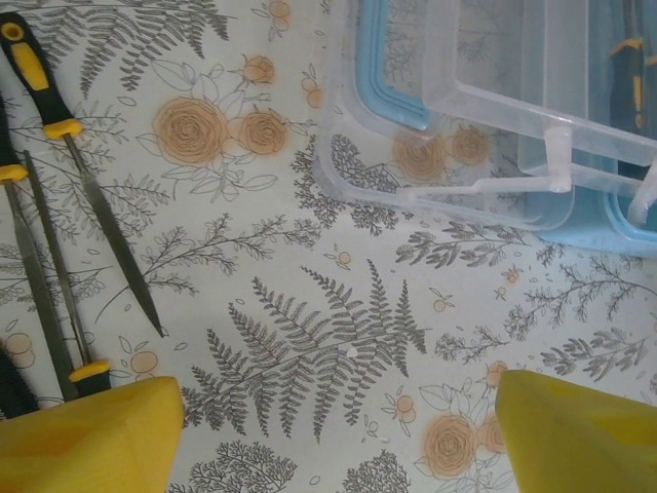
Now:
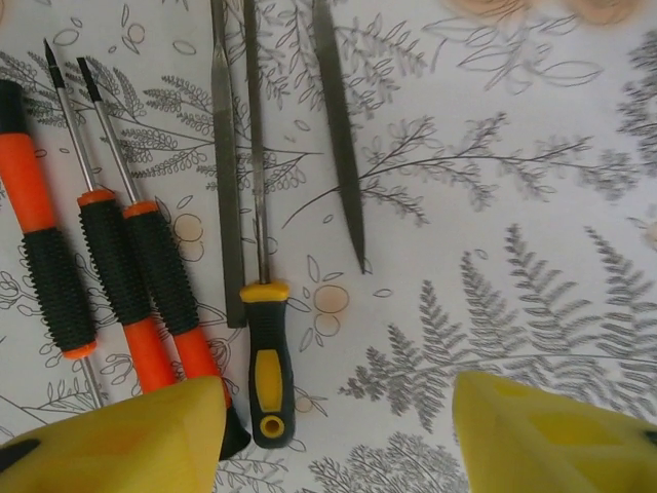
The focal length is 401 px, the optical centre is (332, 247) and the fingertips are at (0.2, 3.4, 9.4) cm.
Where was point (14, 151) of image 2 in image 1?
out of view
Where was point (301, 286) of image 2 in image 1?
[119, 359]
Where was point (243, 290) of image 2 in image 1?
[71, 373]
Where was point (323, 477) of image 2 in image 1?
out of view
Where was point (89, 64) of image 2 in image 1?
out of view
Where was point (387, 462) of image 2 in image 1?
[220, 469]
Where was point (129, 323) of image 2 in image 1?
out of view
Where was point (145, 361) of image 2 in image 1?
out of view
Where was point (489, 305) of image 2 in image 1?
[256, 333]
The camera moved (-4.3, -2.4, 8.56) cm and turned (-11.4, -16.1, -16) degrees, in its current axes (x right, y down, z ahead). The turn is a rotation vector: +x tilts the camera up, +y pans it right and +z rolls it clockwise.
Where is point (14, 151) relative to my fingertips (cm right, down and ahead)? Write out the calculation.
Same point in image 1: out of view, so can't triangulate
Estimated depth ≈ 12.8 cm
Right of the camera ≈ -10.3 cm
Down from the camera ≈ -3.1 cm
From the fingertips = (right, down, depth) - fingertips = (-10.3, -3.1, 12.8) - (0.2, 3.4, 9.4) = (-10.5, -6.5, 3.4) cm
Would closing now pinch that exact spot? no
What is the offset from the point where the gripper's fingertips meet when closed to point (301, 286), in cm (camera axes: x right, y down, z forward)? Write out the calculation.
Same point in image 1: (119, 359)
Lens distortion: small
With the camera's turn undone = (119, 359) rotated by (11.4, 16.1, 16) degrees = (241, 230)
Disparity in x = 241 - 301 = -60 px
Pixels from centre = 241 - 332 = -91 px
Depth = (focal length * move right - pixels from centre * move ahead) / disparity = (401 * (-4.3) - (-91) * 8.56) / (-60) = (-1724.3 - (-778.96)) / (-60) = -945.34 / (-60) = 15.8 cm
Right of the camera = (x - centre x) * depth / focal length = (301 - 332) * 15.8 / 401 = -1.2 cm
Down from the camera = (y - centre y) * depth / focal length = (286 - 247) * 15.8 / 401 = 1.5 cm
From the fingertips = (right, down, depth) - fingertips = (-1.2, 1.5, 15.8) - (0.2, 3.4, 9.4) = (-1.4, -1.9, 6.4) cm
Would closing now pinch that exact spot? no
